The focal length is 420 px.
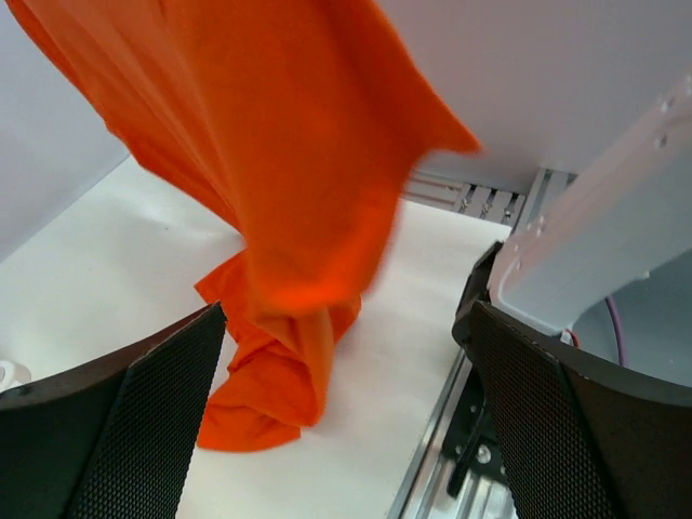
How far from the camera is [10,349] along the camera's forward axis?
54.6 centimetres

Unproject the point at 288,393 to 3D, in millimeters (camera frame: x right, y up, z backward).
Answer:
(-63, -133, -431)

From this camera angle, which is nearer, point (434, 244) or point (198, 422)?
point (198, 422)

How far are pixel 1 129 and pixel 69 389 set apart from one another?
0.775 metres

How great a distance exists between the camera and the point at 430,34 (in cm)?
51.2

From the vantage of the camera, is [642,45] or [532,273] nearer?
[532,273]

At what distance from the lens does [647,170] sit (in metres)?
0.180

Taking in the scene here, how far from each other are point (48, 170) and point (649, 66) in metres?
0.868

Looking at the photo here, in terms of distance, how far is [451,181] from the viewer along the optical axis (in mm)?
626

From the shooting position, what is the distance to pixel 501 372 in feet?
0.396

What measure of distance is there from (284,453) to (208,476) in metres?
0.077

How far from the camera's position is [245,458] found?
40.6cm

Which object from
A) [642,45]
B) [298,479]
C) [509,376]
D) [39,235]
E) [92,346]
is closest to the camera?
[509,376]

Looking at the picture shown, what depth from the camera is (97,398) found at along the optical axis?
0.251 feet

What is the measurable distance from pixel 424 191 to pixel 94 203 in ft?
1.838

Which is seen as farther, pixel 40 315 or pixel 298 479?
pixel 40 315

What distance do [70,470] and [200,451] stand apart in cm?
39.5

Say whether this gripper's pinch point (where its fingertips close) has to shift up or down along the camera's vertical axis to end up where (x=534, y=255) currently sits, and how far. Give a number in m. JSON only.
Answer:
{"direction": "up", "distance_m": 0.022}

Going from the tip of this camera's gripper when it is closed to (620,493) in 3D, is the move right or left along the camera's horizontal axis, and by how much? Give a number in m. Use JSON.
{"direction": "right", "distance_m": 0.047}

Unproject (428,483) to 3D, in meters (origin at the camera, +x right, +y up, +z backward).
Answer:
(0.068, -0.191, -0.363)

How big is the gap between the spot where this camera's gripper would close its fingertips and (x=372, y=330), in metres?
0.329

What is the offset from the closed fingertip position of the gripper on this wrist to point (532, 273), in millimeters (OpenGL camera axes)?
(113, 12, -106)

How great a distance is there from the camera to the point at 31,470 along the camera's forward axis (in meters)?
0.062

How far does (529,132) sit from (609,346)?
28.6 cm

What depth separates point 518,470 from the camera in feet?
0.357

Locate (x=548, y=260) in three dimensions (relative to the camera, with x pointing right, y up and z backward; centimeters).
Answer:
(11.5, 0.2, -24.3)

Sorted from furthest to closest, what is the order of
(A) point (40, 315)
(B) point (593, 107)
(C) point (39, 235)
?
(C) point (39, 235), (A) point (40, 315), (B) point (593, 107)
